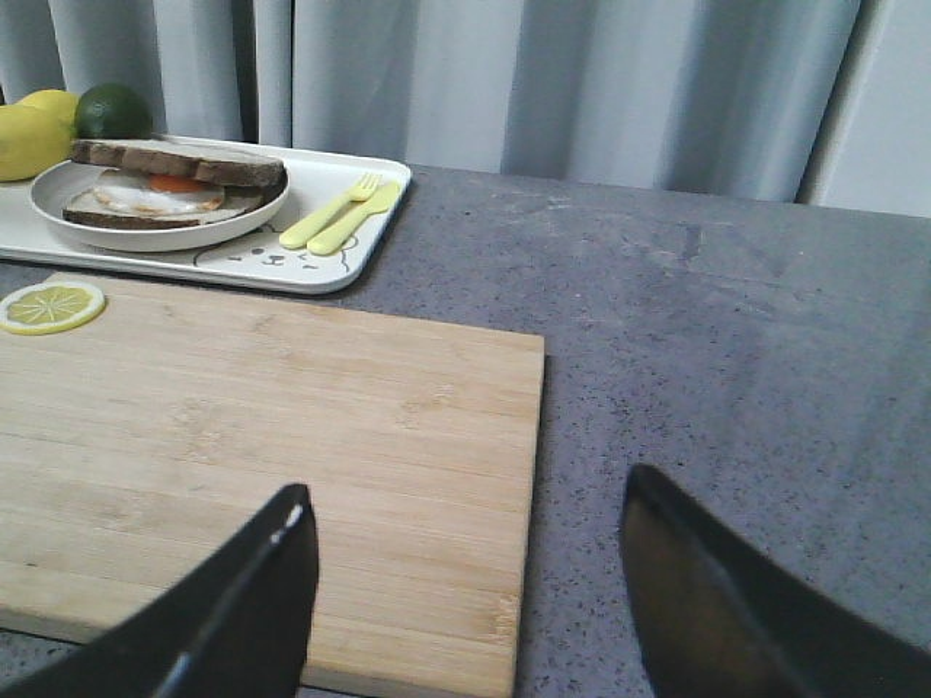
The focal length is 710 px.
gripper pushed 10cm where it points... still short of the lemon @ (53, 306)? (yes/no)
Yes
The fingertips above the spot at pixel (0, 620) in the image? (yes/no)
Yes
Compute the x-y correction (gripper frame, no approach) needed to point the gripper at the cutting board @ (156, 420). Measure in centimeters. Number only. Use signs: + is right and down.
[-15.6, 9.6]
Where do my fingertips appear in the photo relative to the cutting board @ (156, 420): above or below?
Below
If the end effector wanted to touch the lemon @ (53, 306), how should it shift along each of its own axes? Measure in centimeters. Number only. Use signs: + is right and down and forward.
[-25.1, 6.7, 31.3]
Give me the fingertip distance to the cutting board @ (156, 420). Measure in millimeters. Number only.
287
